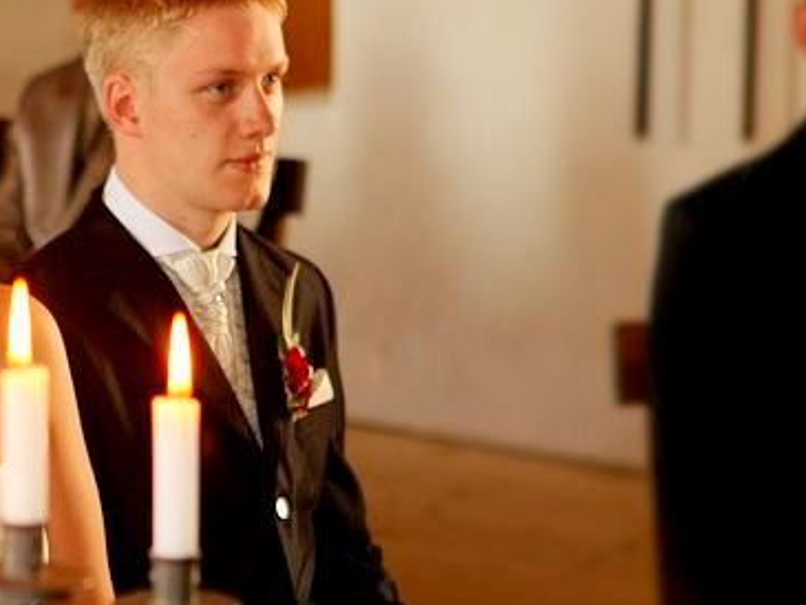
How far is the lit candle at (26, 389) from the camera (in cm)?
154.6
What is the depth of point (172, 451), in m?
1.563
